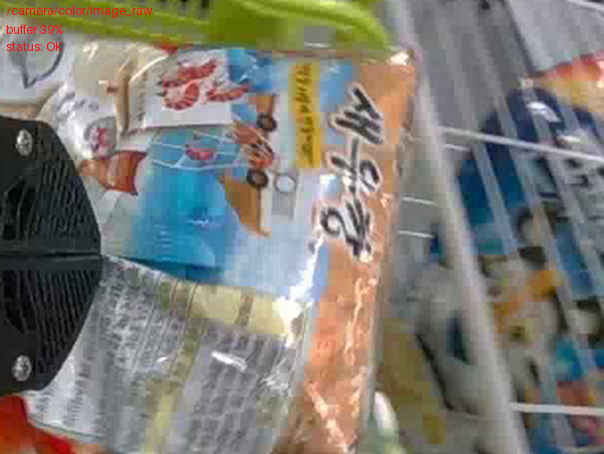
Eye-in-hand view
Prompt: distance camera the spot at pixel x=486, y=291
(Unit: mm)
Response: approx. 533 millimeters

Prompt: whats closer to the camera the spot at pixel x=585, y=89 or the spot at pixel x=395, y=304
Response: the spot at pixel x=585, y=89

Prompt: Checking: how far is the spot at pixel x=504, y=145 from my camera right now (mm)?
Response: approx. 541 millimeters

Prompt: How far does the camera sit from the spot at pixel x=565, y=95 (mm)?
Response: approx. 526 millimeters

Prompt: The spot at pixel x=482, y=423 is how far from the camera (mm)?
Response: approx. 513 millimeters

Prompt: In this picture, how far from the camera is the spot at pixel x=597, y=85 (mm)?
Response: approx. 523 millimeters

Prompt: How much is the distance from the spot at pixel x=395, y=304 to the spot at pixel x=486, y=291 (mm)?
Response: approx. 101 millimeters

